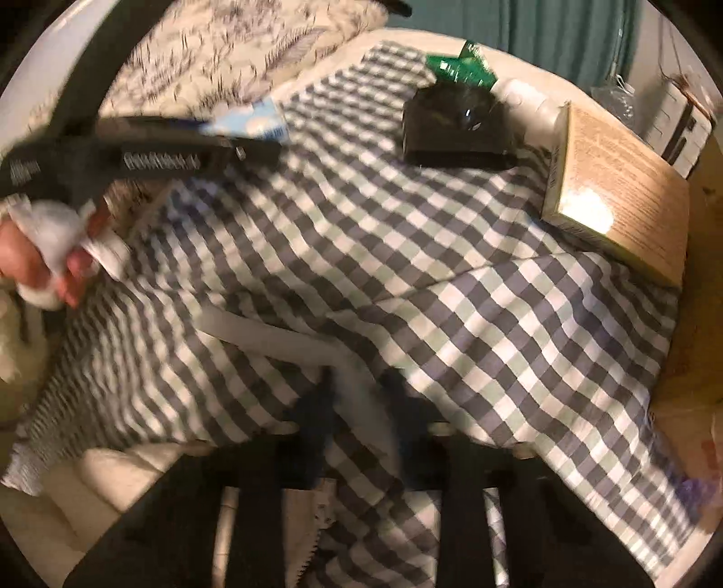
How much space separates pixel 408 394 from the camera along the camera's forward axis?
107 millimetres

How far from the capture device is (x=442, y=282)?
117 millimetres

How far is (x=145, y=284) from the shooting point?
6.42 inches

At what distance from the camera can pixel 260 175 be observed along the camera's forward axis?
0.17 metres

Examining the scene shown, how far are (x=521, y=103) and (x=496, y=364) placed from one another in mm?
157

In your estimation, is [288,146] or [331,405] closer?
[331,405]

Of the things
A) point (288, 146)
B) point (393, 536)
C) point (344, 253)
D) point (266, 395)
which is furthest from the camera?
point (288, 146)

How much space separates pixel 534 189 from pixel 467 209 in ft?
0.15

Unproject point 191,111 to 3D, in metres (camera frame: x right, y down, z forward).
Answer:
(-0.171, -0.194, 0.193)

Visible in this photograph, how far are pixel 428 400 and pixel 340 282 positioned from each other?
6.9 centimetres

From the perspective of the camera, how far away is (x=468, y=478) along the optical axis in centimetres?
6.0

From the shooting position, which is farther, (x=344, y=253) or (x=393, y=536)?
(x=344, y=253)

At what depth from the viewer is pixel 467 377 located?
0.347 ft

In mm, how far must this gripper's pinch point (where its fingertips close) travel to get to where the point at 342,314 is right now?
33

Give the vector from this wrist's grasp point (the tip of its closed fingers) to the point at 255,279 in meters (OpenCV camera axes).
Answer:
(-0.058, -0.050, 0.014)

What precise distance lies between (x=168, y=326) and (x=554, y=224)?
23.0cm

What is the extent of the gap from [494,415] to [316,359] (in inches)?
3.14

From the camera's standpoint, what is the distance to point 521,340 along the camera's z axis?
0.342 ft

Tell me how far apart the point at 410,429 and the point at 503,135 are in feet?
0.51

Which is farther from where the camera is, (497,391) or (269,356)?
(269,356)

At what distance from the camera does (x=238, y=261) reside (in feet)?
0.49

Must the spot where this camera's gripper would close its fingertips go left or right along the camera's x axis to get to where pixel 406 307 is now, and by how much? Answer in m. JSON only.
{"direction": "right", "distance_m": 0.019}

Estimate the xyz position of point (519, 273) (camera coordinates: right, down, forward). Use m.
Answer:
(0.073, -0.014, 0.112)

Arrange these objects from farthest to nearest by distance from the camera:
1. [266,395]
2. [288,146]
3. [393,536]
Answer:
[288,146], [266,395], [393,536]

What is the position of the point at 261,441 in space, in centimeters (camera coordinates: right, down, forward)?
(-3.1, 4.3, 7.6)

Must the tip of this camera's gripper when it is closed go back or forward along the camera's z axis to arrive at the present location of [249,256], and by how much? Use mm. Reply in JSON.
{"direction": "forward", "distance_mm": 21}

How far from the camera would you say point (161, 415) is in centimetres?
12.7
